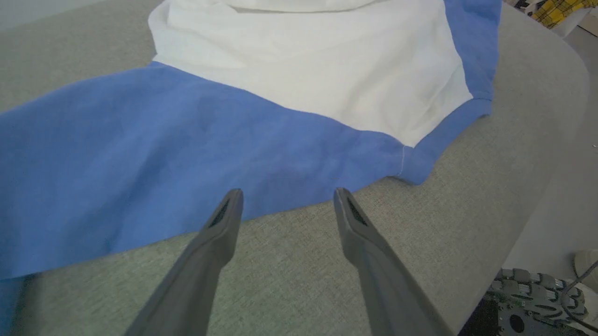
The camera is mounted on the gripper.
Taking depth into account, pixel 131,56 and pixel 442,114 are 282 millimetres apart.
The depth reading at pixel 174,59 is 195 millimetres.
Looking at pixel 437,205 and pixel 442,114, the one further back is pixel 442,114.
